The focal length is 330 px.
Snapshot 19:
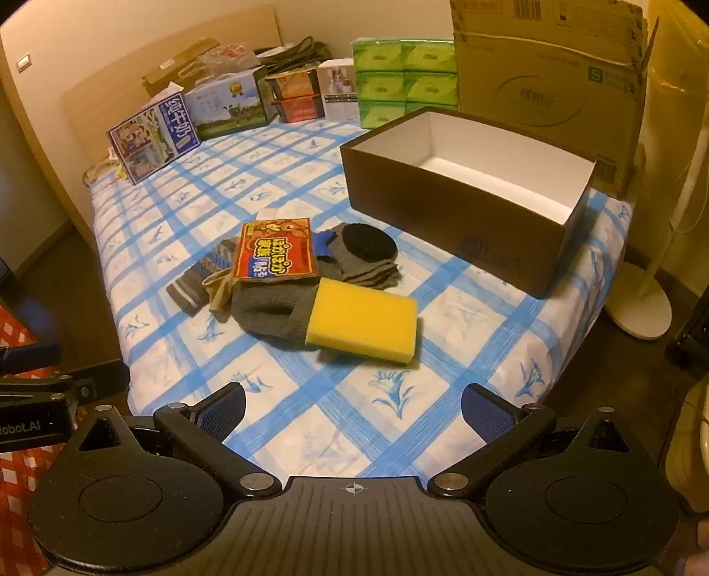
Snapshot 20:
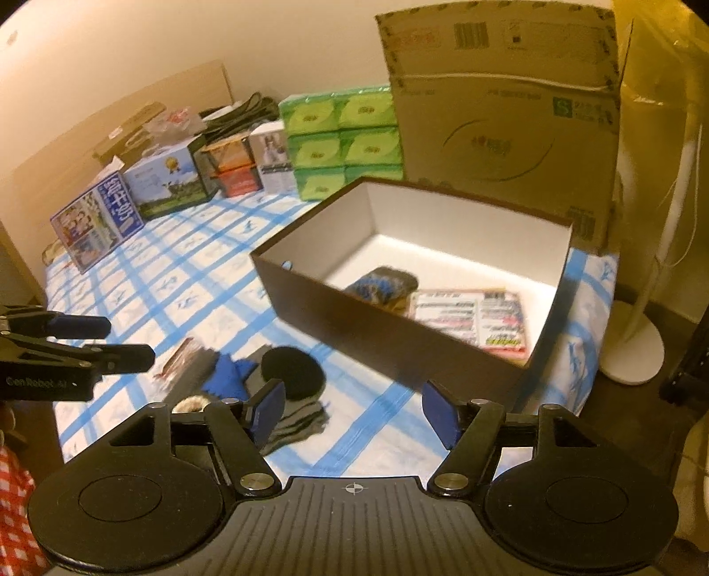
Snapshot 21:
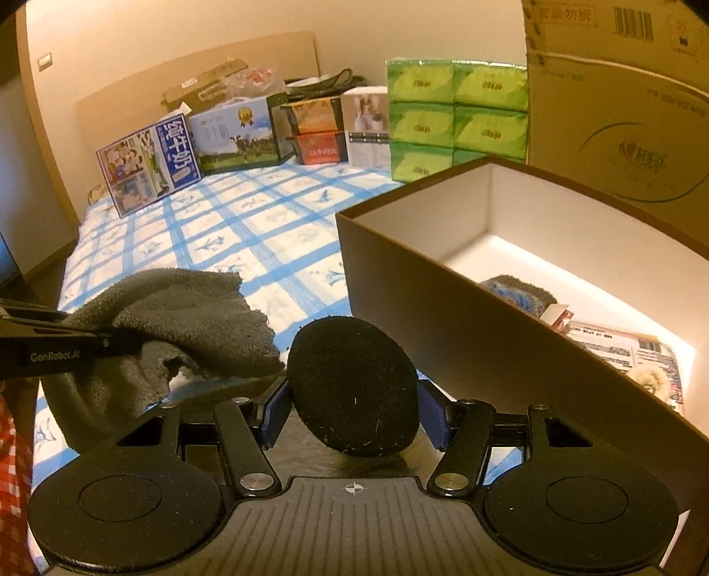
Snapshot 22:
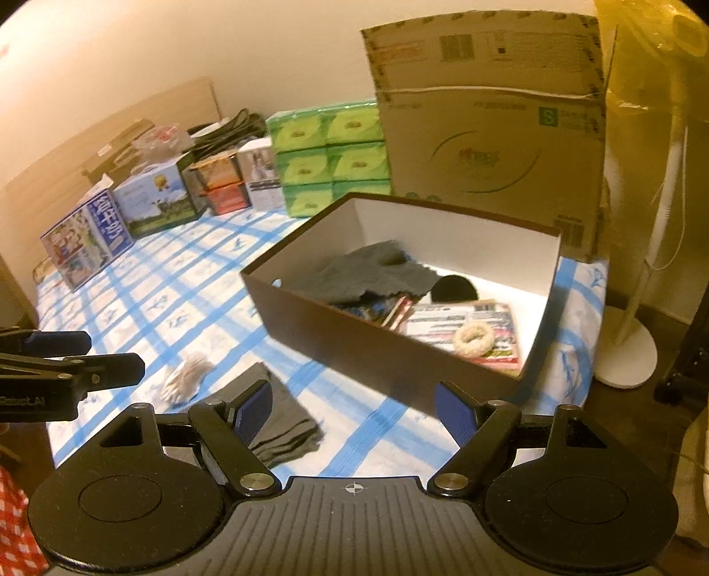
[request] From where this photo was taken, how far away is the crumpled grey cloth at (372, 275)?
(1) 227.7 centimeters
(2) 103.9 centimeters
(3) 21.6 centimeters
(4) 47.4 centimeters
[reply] 4
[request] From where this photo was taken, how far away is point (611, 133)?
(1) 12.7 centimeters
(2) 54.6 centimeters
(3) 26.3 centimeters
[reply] 2
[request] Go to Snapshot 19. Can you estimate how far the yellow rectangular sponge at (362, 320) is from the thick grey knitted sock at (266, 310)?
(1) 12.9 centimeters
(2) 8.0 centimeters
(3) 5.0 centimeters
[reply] 1
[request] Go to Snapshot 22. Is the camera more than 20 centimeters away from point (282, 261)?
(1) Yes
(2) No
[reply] 1
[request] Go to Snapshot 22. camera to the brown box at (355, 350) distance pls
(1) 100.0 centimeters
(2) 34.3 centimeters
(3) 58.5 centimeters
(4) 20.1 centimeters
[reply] 2
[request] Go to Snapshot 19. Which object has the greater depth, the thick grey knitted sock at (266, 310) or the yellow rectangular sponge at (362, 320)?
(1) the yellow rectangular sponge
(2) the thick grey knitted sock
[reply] 2
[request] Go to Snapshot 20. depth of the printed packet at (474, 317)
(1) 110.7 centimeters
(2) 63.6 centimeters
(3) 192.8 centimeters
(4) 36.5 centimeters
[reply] 4
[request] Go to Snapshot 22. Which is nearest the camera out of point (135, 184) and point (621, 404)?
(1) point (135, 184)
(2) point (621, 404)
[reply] 2
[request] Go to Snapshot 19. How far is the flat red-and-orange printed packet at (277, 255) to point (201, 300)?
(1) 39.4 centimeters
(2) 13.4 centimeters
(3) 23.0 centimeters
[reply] 2
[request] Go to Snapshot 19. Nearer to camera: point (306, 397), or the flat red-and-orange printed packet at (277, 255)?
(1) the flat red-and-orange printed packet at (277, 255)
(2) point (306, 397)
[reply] 2
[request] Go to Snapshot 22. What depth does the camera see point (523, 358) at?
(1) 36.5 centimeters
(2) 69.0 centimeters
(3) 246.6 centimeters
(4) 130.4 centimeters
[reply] 1
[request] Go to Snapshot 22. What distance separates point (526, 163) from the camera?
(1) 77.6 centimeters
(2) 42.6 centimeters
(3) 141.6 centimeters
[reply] 2
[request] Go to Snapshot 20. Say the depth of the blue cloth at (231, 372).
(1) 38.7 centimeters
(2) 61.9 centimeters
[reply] 1
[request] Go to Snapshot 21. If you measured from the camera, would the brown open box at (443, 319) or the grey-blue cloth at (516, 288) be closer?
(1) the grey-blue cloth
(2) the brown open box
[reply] 2
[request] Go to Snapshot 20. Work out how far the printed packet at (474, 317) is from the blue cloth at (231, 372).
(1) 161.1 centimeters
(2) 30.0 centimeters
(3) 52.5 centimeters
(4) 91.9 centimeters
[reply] 2
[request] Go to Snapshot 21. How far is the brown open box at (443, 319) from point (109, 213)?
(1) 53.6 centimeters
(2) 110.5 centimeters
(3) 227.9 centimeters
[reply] 2
